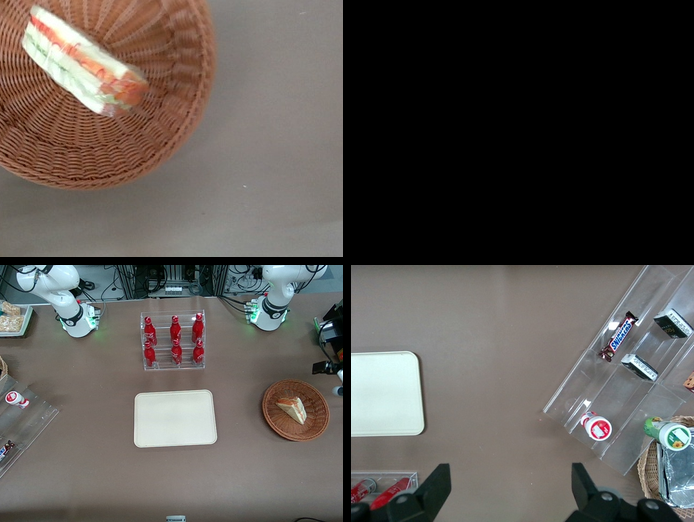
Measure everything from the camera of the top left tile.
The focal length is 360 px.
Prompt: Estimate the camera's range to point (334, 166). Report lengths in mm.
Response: 547

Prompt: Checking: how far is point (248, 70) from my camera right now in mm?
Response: 470

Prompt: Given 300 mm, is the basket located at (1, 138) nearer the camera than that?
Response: no

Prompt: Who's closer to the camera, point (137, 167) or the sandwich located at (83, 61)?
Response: sandwich located at (83, 61)

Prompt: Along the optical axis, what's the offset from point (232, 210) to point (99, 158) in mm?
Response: -100

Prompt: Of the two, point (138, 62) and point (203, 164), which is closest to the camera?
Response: point (138, 62)

